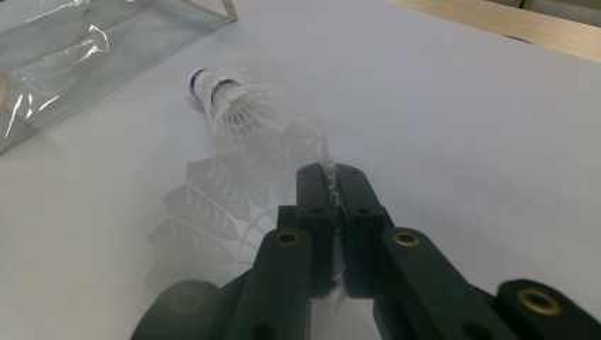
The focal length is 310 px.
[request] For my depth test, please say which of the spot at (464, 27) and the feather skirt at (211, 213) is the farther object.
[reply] the spot at (464, 27)
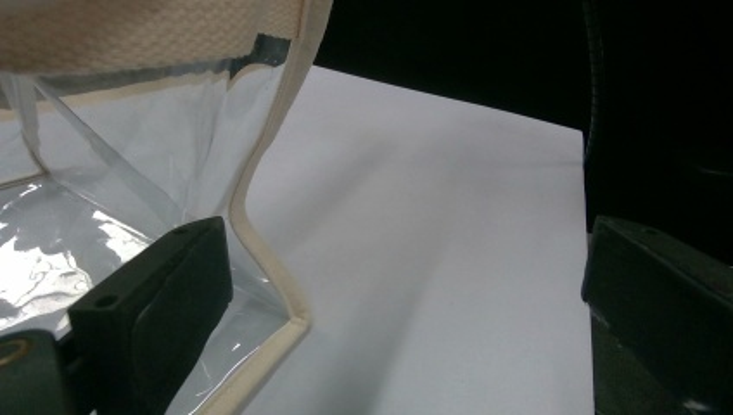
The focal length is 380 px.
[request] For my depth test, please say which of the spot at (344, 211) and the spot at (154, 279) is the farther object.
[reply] the spot at (344, 211)
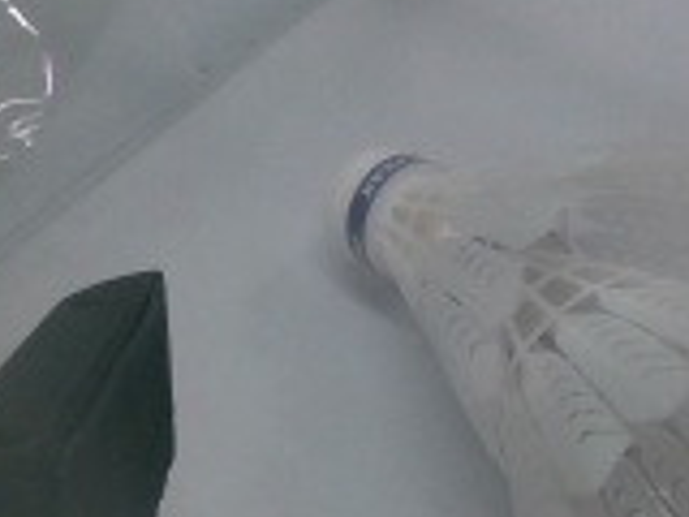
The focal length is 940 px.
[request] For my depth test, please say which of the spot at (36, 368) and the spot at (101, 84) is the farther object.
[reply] the spot at (101, 84)
